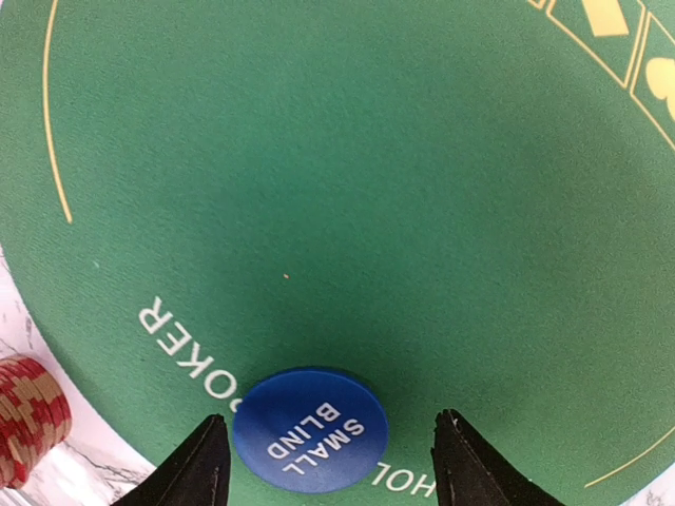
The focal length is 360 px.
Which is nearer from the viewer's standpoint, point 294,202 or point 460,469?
point 460,469

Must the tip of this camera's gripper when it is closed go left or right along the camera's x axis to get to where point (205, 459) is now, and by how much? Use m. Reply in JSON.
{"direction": "left", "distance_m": 0.031}

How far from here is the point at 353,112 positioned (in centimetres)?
9.6

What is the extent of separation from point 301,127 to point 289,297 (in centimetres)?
4.7

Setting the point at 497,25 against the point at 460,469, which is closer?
the point at 460,469

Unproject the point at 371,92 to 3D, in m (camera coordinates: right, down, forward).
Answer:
(0.012, -0.044, 0.095)

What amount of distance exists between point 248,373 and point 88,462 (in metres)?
0.09

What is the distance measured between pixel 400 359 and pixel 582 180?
0.279 feet

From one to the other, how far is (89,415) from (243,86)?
0.416ft

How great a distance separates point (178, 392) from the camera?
10.3 cm

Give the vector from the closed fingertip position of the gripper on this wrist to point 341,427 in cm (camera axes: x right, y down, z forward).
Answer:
(0.3, 0.2, 0.8)

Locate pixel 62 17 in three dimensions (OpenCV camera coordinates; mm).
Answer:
(-96, -84, 88)

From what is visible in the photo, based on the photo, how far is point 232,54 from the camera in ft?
0.30

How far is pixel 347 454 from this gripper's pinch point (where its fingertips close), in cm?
1.6

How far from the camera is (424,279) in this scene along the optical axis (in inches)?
4.00

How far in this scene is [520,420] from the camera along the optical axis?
0.11m

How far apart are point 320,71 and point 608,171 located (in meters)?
0.10

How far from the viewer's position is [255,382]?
0.10 metres

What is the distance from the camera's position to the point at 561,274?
0.10m

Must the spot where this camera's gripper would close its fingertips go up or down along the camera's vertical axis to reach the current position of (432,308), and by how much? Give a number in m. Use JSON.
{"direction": "up", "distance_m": 0.035}

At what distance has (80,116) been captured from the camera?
0.09 metres

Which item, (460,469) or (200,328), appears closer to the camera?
(460,469)

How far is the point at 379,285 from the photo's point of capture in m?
0.10

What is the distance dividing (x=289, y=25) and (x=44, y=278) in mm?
114

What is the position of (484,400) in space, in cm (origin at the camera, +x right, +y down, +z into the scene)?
(5.2, 5.0, 10.7)
